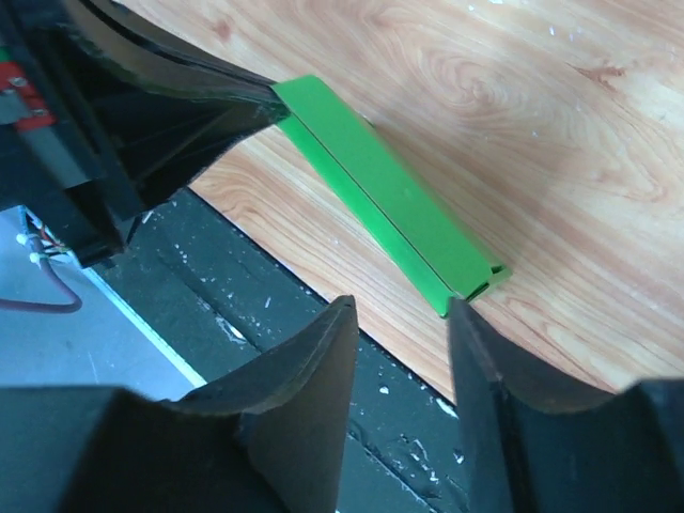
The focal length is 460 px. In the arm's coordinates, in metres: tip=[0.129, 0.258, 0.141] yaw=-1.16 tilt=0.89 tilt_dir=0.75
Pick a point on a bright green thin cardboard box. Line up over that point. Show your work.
Bright green thin cardboard box: pixel (449, 266)
Spot straight below the gripper: (426, 294)
Offset right in the image ~ 0.009 m
Offset up in the image ~ 0.011 m
Image right, in the arm's axes = (cos(yaw), sin(yaw)) = (cos(-1.16), sin(-1.16)) = (0.399, -0.917)
Image up, in the arm's axes = (-sin(yaw), cos(yaw)) = (0.917, 0.399)
Move = offset right * image right + offset up * image up = 0.009 * (0.399, -0.917) + 0.011 * (0.917, 0.399) = (0.014, -0.004) m
Target = tip + move = (0.129, 0.258) + (0.014, -0.004) = (0.143, 0.254) m
Length of the move = sqrt(0.014**2 + (-0.004)**2) = 0.015 m
Lined up before moving (within 0.02 m)? 0.015 < 0.02, so yes
